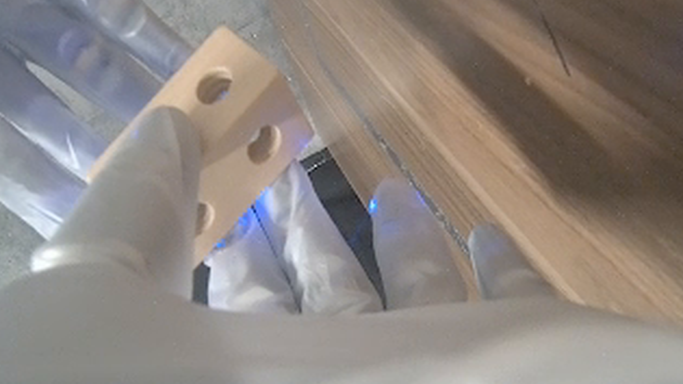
the spot at pixel (x=493, y=109) z-depth (cm): 23.5
the spot at pixel (x=79, y=20) depth (from camera) (cm): 20.5
deeper object, the spot at pixel (x=614, y=124) vs the spot at pixel (x=577, y=276): spot at pixel (x=577, y=276)
range delta the spot at pixel (x=467, y=18) minus the spot at pixel (x=207, y=98) (cm): 7.6
line length the spot at pixel (x=79, y=20) to the spot at pixel (x=614, y=124) (cm): 20.2
the spot at pixel (x=150, y=205) distance from lens (cm): 9.1
the spot at pixel (x=207, y=98) to the spot at pixel (x=467, y=18) straight line (cm): 12.8
